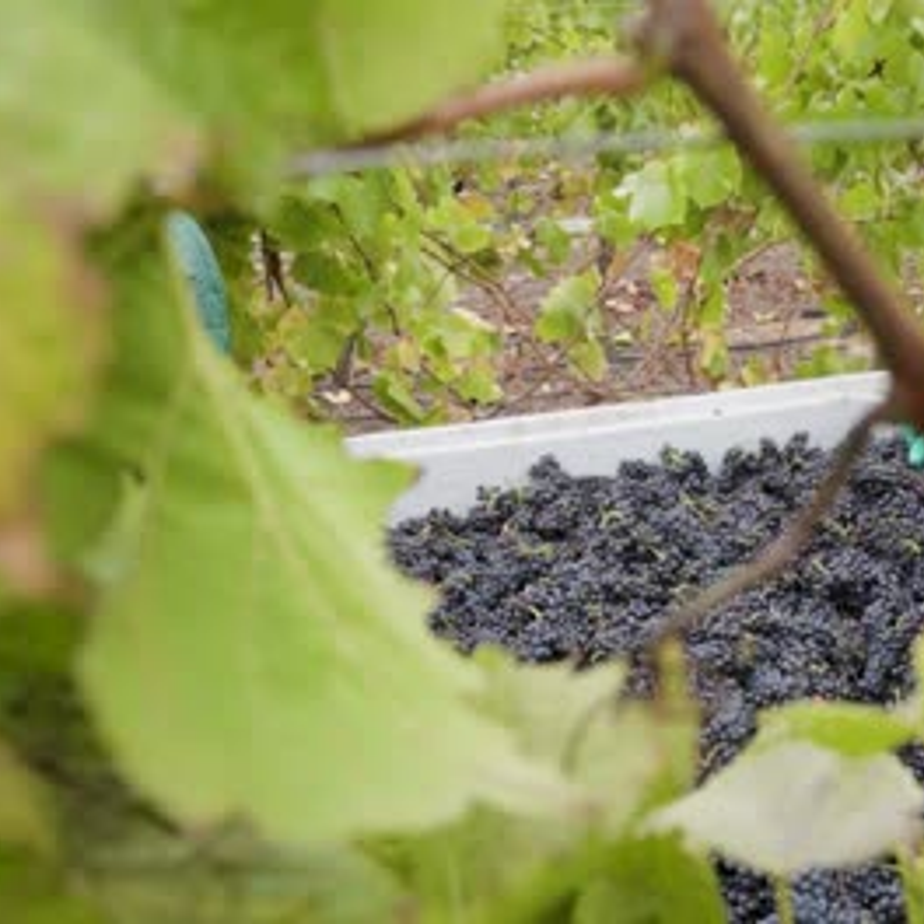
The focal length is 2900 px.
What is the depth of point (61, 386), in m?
0.478
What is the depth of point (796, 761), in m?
0.743
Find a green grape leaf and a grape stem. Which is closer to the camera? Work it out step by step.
Green grape leaf: at (271, 614), depth ~ 56.5 cm
Grape stem: at (782, 540), depth ~ 64.5 cm
Depths: 56.5 < 64.5
Closer to the camera: green grape leaf
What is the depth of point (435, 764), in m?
0.550
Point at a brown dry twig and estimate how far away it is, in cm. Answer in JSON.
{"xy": [523, 96], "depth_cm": 63.5}
